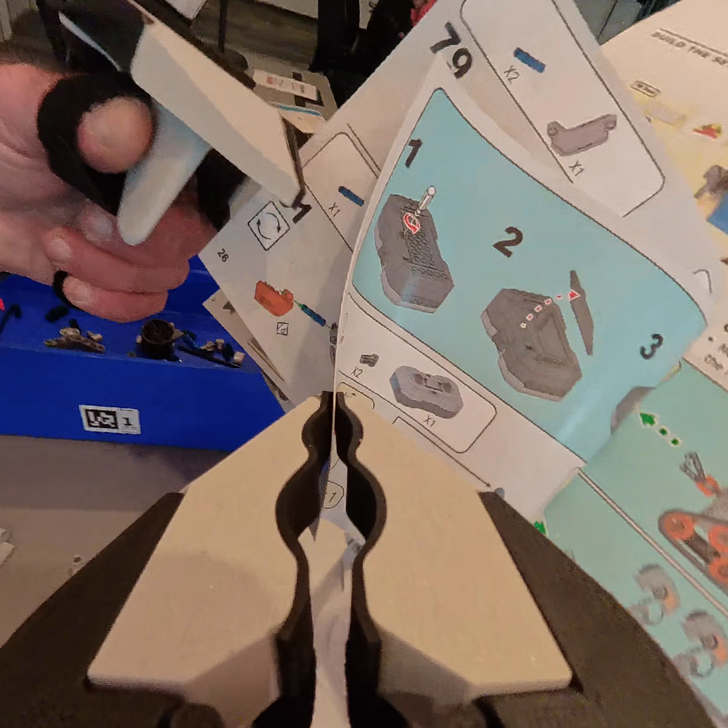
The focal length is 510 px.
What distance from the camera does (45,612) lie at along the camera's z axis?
6.4cm

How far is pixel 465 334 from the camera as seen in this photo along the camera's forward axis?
15.5 centimetres

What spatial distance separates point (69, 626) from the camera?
62mm

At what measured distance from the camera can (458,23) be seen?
0.162 m

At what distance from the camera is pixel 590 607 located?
7.1 cm

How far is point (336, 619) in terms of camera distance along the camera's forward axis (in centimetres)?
32.7

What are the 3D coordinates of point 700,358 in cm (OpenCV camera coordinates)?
(12.1, 0.0, 19.5)

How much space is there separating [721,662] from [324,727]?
0.225 metres

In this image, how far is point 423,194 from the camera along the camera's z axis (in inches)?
5.97

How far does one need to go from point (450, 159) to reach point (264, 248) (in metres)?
0.069

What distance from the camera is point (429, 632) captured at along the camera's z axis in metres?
0.065

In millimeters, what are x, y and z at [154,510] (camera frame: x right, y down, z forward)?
(-37, 26, 85)

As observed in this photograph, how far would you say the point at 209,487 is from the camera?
91 mm

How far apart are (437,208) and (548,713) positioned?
127 millimetres

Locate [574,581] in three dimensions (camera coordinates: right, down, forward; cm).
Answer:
(3.2, 3.3, 7.5)
